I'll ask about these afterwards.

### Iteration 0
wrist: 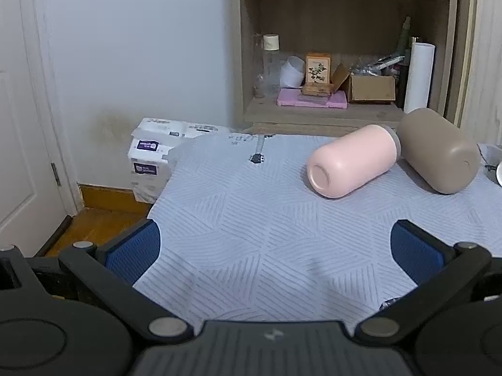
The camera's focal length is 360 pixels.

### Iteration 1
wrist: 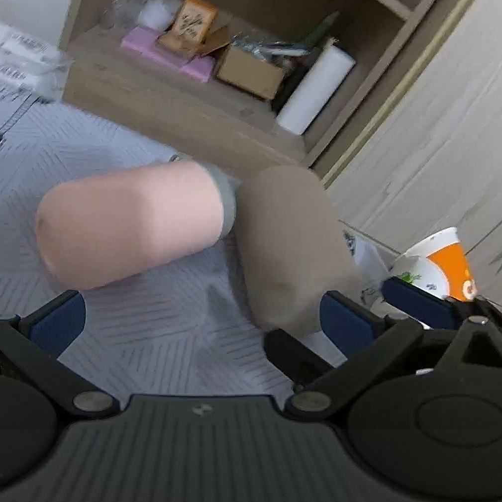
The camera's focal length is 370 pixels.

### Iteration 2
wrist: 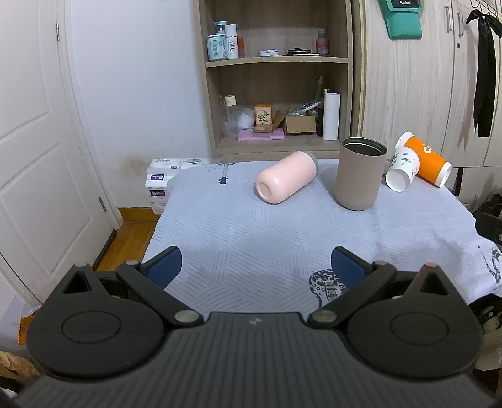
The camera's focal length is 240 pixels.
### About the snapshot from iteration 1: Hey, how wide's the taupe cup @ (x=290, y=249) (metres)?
0.074

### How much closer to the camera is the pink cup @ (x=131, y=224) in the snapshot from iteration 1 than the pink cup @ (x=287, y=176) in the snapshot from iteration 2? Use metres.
0.181

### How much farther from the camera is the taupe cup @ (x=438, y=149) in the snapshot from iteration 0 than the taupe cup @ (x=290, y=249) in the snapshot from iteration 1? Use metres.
0.158

